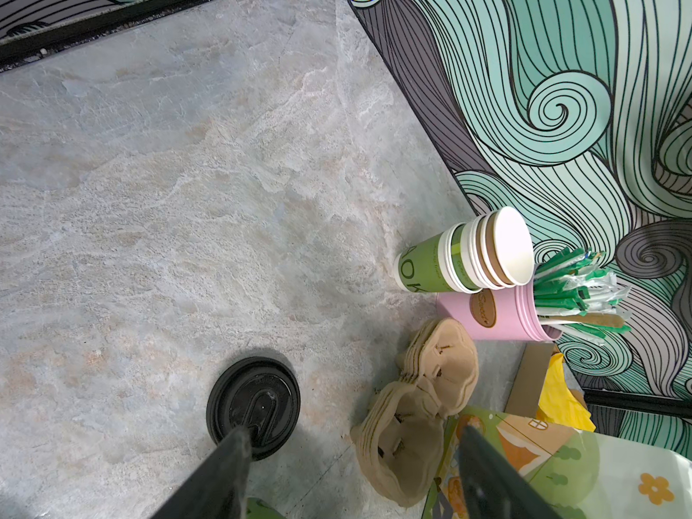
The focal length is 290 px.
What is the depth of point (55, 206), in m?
0.241
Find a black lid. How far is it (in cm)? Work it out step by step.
Location: (254, 398)
Edge pixels: (213, 387), (295, 423)
Apparent size = √((295 − 213)² + (423 − 387)²) = 90 px
Real size ≈ 8.6 cm
Distance from the camera = focal length × real size / apparent size = 290 × 8.6 / 90 = 27.7 cm
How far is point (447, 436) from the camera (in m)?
0.464
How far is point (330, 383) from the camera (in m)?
0.365
